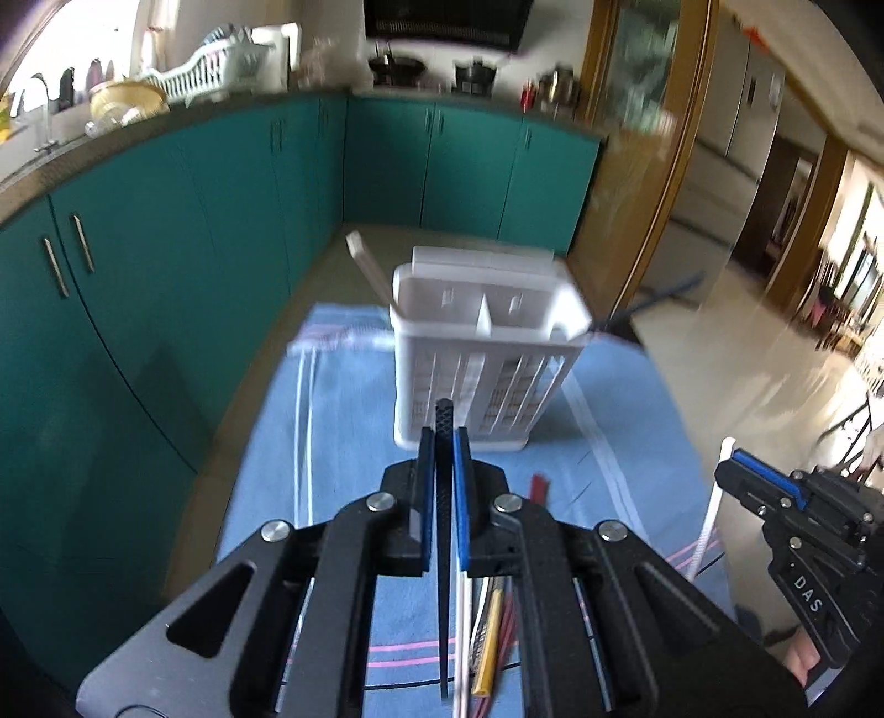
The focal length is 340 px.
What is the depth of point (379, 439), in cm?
33.3
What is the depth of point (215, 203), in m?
0.606
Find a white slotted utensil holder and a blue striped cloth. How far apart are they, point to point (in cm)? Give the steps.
White slotted utensil holder: at (486, 354), depth ≈ 24.2 cm
Blue striped cloth: at (343, 443), depth ≈ 32.2 cm
Gap in the image plane ≈ 15.8 cm
Depth gap = 32.2 - 24.2 = 8.0 cm
Distance = sqrt(gap in the image plane^2 + depth gap^2) = sqrt(15.8^2 + 8.0^2) = 17.7 cm
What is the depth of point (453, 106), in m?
1.316
